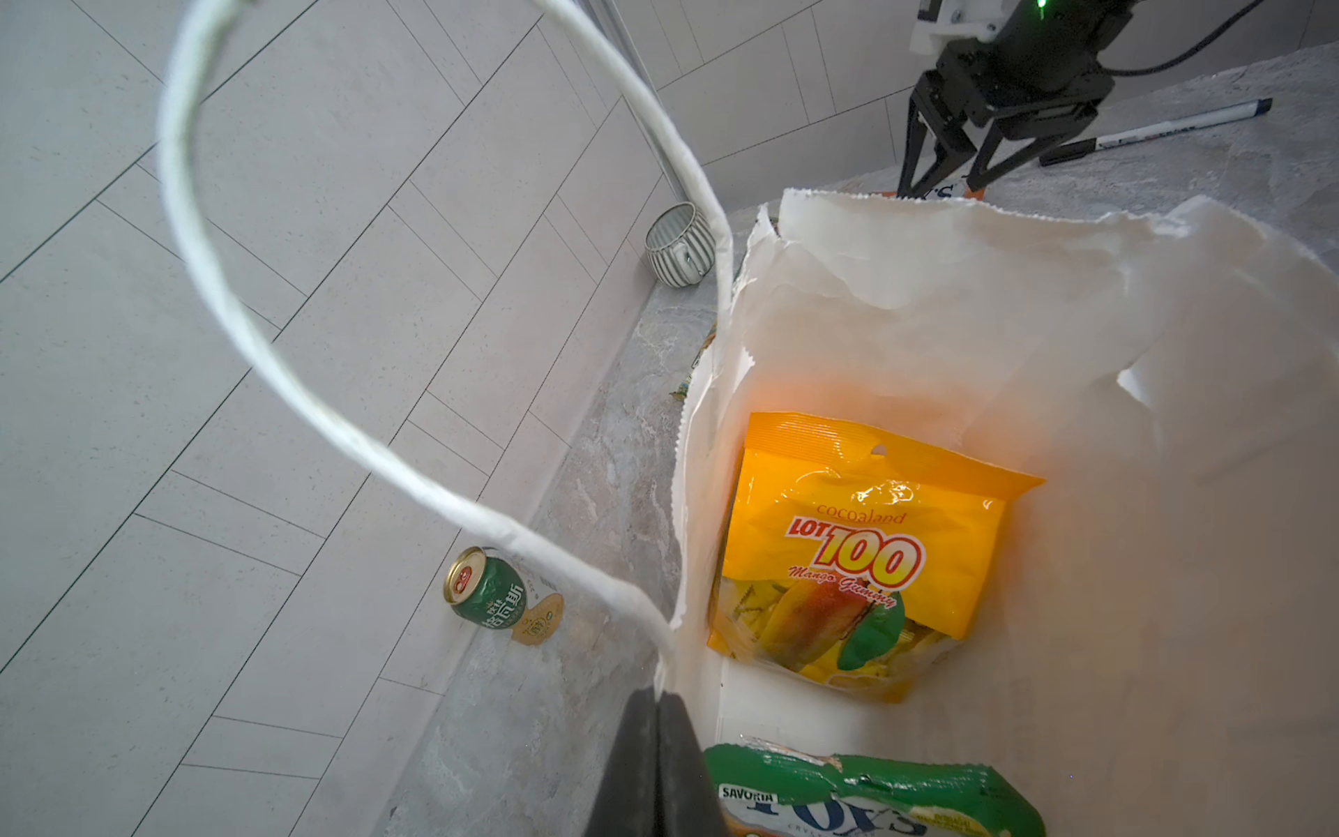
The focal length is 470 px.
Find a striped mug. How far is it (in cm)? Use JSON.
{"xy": [681, 248], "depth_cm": 65.4}
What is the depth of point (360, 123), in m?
0.467
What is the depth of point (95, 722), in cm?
36.6
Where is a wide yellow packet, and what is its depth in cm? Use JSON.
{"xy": [867, 515], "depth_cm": 21.8}
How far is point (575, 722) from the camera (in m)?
0.434
